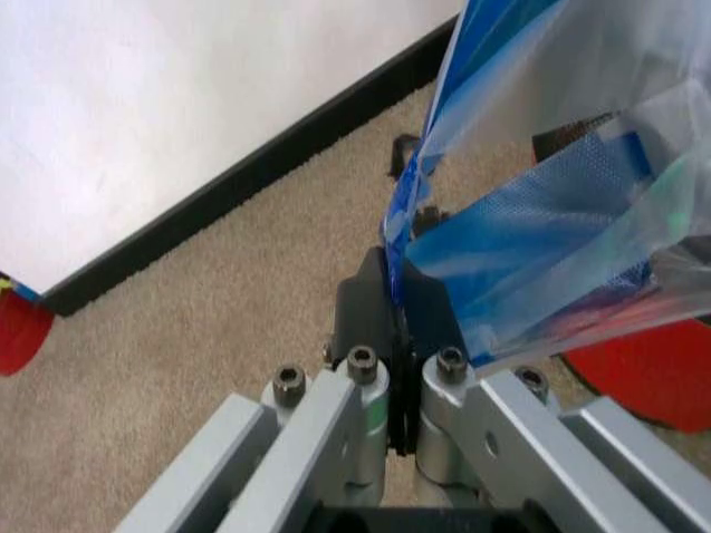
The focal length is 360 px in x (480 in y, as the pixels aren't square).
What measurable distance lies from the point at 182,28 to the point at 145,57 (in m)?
0.049

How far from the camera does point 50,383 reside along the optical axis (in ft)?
1.803

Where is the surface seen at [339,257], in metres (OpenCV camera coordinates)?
(-0.019, -0.008, 0.443)

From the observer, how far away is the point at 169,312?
0.513 meters

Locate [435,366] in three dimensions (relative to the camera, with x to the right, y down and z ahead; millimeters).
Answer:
(21, 19, 93)

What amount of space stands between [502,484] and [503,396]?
1.3 cm

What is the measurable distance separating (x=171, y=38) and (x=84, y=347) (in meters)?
0.391

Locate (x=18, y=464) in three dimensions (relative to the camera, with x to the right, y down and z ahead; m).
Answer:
(-0.478, 0.210, 0.507)

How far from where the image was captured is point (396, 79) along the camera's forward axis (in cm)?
48.2

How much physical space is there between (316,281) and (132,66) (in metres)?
0.271

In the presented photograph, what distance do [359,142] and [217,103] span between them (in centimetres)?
18.6

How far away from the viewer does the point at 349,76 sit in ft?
1.539

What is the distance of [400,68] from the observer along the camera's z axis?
1.554ft

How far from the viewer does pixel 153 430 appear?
0.443m

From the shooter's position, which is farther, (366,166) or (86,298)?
(86,298)

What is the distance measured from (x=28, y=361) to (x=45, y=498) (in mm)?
213

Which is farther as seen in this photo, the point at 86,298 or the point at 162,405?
the point at 86,298

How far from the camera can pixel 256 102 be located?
45.7 centimetres

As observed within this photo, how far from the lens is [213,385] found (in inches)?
17.20

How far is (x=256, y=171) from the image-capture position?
0.511 metres
